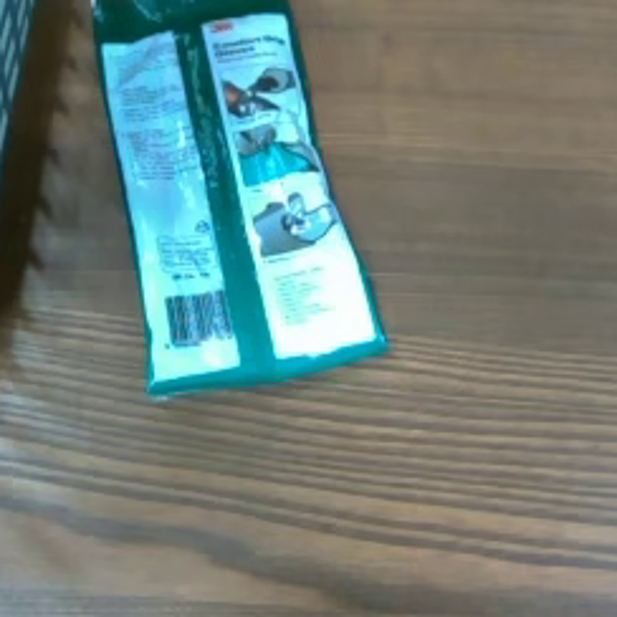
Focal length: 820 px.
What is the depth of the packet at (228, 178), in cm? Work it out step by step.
Actual size ≈ 12.0 cm
Edge pixels: (128, 194), (321, 165)
Size in the image = √((321 - 128)² + (194 - 165)²) = 195 px
Distance = focal length · actual size / size in the image = 820 · 12.0 / 195 = 50.5 cm
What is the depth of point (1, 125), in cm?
47.0
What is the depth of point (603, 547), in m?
0.438
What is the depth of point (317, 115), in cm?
55.4
